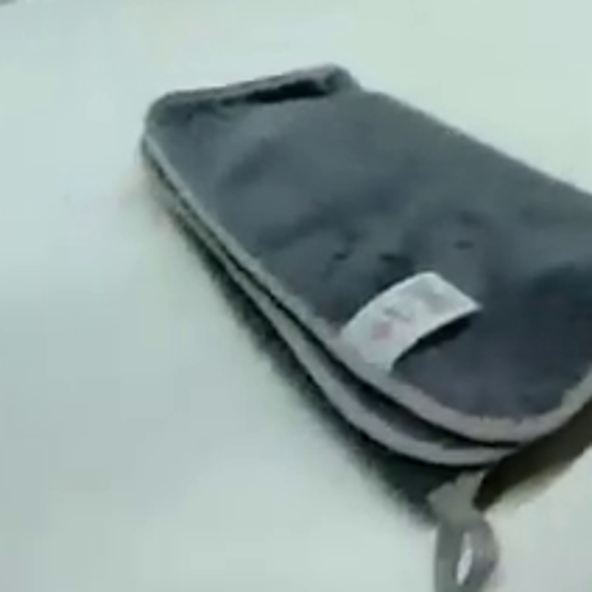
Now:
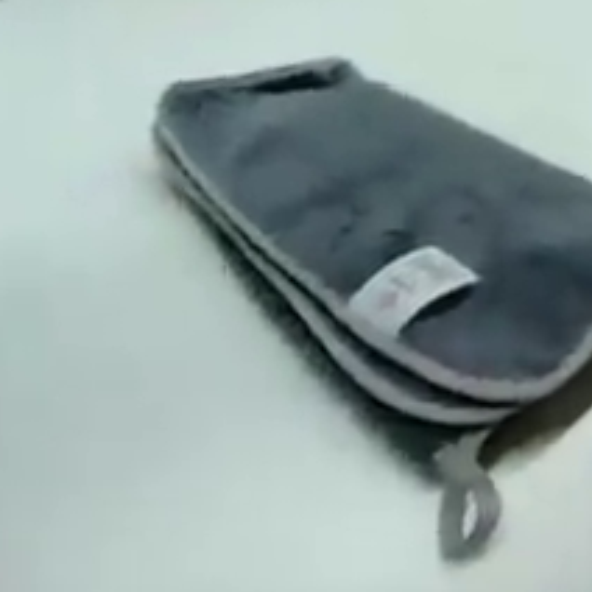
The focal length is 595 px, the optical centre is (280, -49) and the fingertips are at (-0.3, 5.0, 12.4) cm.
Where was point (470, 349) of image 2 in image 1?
[468, 385]
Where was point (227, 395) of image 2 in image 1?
[212, 427]
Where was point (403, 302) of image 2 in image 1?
[398, 333]
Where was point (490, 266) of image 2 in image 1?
[490, 294]
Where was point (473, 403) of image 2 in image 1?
[470, 443]
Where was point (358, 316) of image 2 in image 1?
[350, 348]
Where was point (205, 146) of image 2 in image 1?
[194, 163]
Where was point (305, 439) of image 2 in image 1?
[295, 474]
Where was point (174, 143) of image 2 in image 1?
[162, 159]
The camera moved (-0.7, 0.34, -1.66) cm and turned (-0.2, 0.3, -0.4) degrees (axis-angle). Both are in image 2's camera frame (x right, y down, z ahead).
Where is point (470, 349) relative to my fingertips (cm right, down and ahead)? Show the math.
Match in image 1: (468, 385)
Lens distortion: too large to triangulate
Depth ≈ 17.7 cm
Right of the camera ≈ 7.1 cm
Down from the camera ≈ 14.8 cm
From the fingertips = (right, down, depth) - fingertips = (7.1, 14.8, 17.7) - (-0.3, 5.0, 12.4) = (7.4, 9.8, 5.3) cm
Is that point where the fingertips would close? no
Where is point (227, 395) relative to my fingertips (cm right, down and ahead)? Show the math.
Match in image 1: (212, 427)
Lens distortion: too large to triangulate
Depth ≈ 19.4 cm
Right of the camera ≈ -2.2 cm
Down from the camera ≈ 18.3 cm
From the fingertips = (right, down, depth) - fingertips = (-2.2, 18.3, 19.4) - (-0.3, 5.0, 12.4) = (-1.9, 13.3, 7.0) cm
Is that point where the fingertips would close? no
